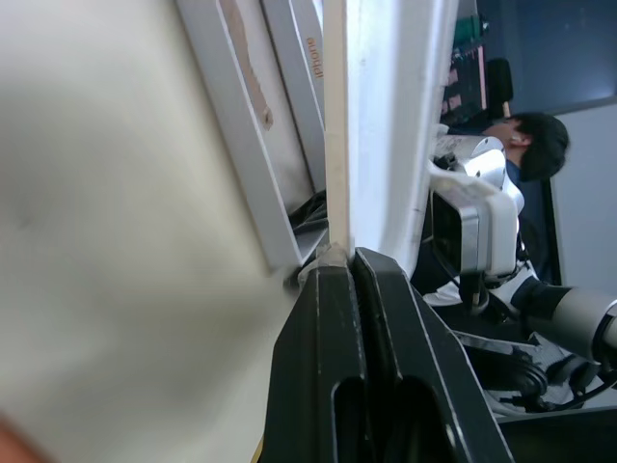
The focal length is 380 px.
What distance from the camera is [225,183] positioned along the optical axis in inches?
6.49

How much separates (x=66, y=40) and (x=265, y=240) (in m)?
0.11

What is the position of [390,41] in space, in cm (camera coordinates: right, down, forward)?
(2.5, -5.7, 11.3)

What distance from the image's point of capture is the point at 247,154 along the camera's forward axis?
0.566 ft

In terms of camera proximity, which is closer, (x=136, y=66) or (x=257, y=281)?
(x=136, y=66)

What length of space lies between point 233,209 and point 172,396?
3.12 inches

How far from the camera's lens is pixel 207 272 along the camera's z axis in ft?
0.52

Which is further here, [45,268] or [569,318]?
[569,318]

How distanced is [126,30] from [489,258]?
7.14 inches

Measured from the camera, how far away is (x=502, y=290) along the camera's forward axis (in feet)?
1.06

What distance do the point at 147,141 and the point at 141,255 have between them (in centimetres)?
4.0

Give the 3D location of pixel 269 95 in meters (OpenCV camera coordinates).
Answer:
(-0.020, -0.072, 0.199)

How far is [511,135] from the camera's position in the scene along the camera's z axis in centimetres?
100.3

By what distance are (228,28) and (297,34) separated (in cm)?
5.0

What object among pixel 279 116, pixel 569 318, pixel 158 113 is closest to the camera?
pixel 158 113

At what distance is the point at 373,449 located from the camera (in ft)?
0.20

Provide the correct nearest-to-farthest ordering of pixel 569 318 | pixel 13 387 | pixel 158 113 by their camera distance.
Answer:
pixel 13 387, pixel 158 113, pixel 569 318

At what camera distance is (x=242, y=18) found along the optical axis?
0.589ft

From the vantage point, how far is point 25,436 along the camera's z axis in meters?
0.10

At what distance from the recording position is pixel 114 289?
0.12 meters

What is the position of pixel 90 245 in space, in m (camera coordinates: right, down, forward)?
(-0.066, 0.004, 0.114)

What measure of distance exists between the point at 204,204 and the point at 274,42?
4.14 inches
